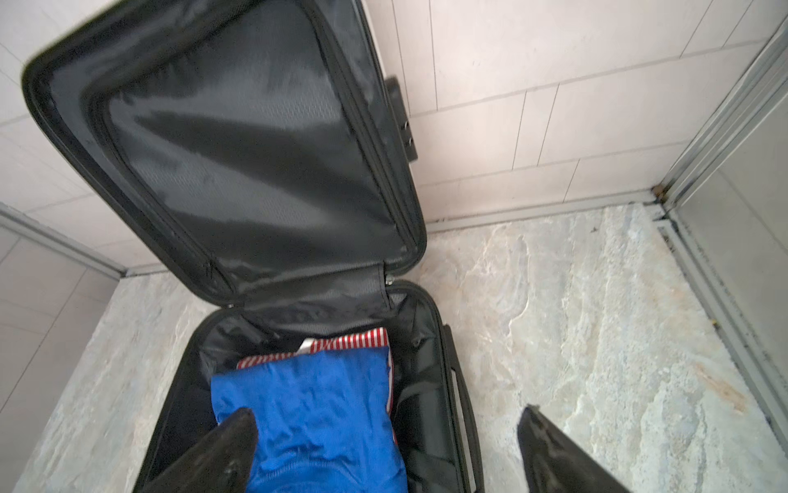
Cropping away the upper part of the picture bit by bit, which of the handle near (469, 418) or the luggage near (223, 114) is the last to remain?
The handle.
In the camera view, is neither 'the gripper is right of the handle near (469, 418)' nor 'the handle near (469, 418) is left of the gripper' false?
No.
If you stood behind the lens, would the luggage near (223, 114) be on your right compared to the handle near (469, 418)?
No.
